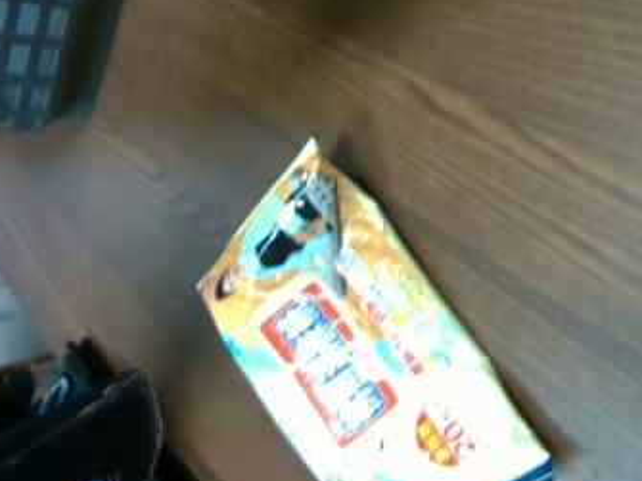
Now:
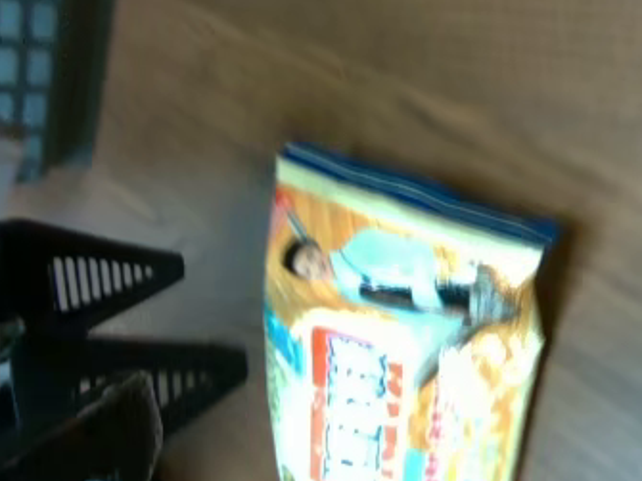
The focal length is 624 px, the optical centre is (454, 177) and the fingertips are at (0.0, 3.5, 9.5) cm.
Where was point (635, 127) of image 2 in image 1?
[612, 124]
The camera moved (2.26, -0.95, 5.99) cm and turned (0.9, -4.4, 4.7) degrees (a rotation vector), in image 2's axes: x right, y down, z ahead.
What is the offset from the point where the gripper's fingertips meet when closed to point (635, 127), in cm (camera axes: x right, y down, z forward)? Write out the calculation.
Same point in image 1: (612, 124)
Lens distortion: small, but the parallax is too slight for a reliable depth
Depth by eye ~ 22.4 cm
Right of the camera = (x - centre x) * depth / focal length = (635 - 454) * 22.4 / 624 = 6.5 cm
Down from the camera = (y - centre y) * depth / focal length = (127 - 177) * 22.4 / 624 = -1.8 cm
From the fingertips = (right, down, depth) - fingertips = (6.5, -1.8, 22.4) - (0.0, 3.5, 9.5) = (6.5, -5.3, 12.9) cm
Between the fingers? no
